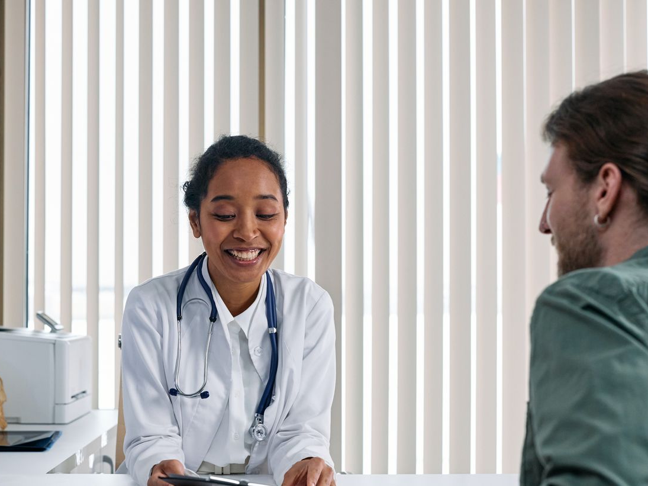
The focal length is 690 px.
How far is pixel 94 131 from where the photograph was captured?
2.81 meters

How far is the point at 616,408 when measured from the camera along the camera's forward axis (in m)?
0.63

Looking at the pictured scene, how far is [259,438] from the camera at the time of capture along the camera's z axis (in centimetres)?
165

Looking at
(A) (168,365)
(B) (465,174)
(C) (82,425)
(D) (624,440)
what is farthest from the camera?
(B) (465,174)

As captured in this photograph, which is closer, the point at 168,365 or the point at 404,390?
the point at 168,365

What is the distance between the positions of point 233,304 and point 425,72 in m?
1.45

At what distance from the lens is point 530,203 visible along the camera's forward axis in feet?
9.22

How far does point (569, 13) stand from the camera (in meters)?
2.81

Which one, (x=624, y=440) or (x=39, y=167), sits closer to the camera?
(x=624, y=440)

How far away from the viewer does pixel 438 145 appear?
2.80 metres

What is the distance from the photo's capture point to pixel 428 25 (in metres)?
2.80

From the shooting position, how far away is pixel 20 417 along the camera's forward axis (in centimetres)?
228

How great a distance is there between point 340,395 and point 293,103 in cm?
121

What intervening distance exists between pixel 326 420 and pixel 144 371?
46 cm

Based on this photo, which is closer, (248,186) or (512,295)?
(248,186)

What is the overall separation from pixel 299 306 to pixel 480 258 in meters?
1.22

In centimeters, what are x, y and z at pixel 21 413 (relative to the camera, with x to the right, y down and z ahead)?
(-100, 56, 228)

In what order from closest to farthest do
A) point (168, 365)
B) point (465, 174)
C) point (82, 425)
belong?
point (168, 365), point (82, 425), point (465, 174)

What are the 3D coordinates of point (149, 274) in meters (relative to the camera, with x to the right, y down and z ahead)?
(-0.71, 0.13, 2.82)

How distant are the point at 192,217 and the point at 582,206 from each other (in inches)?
47.6

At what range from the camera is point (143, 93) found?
2803 millimetres

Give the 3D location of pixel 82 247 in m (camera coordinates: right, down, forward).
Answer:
(-0.99, 0.02, 2.85)

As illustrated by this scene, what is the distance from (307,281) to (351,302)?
909 mm
